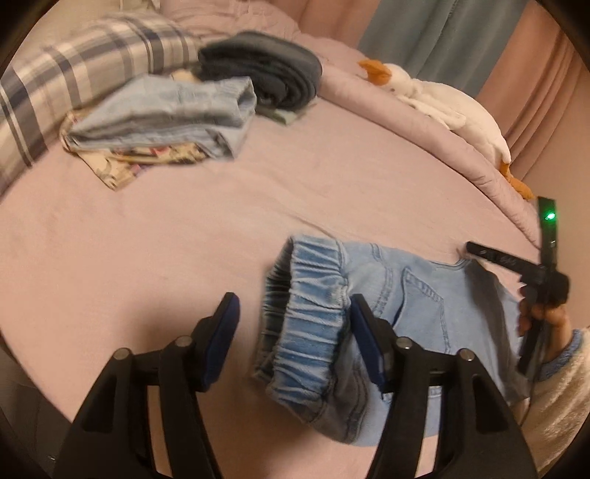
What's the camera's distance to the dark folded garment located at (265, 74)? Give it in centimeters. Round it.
27 cm
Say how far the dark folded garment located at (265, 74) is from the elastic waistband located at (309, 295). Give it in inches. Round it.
13 in
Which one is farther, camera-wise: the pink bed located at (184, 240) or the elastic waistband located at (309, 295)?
The pink bed
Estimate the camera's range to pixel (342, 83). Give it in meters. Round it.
0.43 m
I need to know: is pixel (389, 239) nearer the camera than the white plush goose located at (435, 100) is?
Yes
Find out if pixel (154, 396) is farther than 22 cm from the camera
No
